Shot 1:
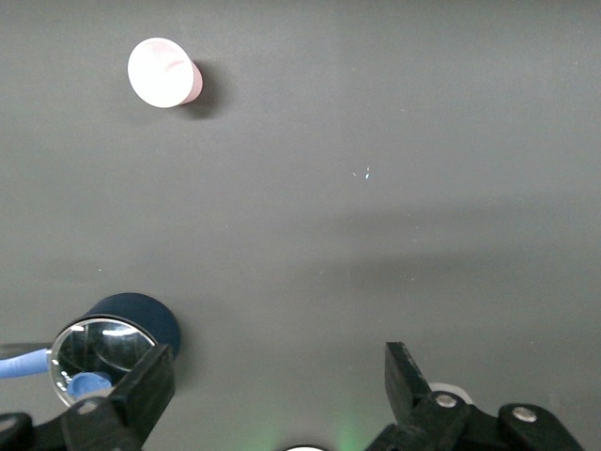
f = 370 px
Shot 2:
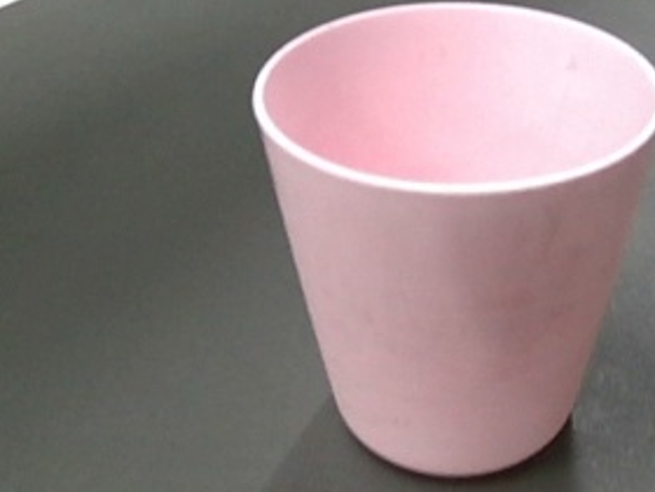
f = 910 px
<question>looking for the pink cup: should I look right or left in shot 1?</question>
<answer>left</answer>
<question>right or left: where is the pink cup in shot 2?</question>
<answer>right</answer>
